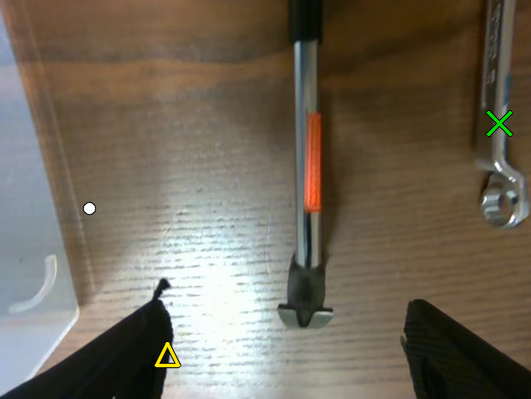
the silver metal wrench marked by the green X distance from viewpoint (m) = 0.132
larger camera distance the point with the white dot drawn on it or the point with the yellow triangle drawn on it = point with the white dot drawn on it
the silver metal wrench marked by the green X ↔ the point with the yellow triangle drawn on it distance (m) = 0.140
